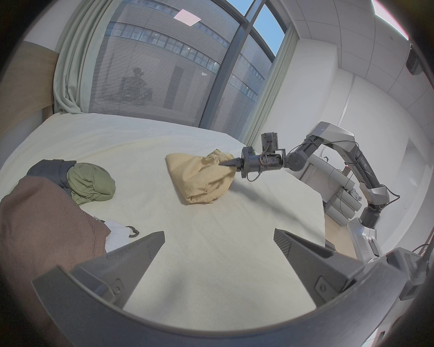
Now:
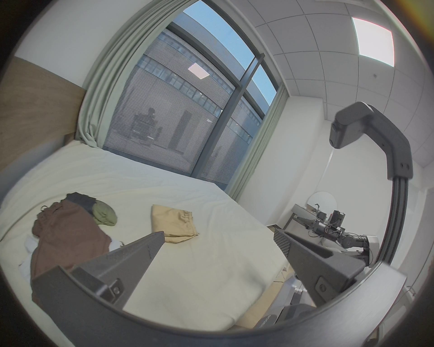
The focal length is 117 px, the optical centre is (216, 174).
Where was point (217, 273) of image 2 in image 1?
hidden
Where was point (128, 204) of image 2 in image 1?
[131, 160]
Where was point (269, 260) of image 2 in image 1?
[315, 209]
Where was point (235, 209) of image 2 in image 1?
hidden
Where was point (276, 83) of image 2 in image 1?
[284, 25]
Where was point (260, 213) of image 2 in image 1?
hidden
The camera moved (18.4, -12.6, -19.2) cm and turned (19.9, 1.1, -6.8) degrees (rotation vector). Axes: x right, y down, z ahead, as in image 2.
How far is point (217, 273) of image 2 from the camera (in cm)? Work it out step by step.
In image 1: hidden, so can't triangulate
Depth ≈ 42.0 cm
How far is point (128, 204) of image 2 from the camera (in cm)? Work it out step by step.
In image 1: (131, 160)
Lens distortion: too large to triangulate
Depth ≈ 52.7 cm
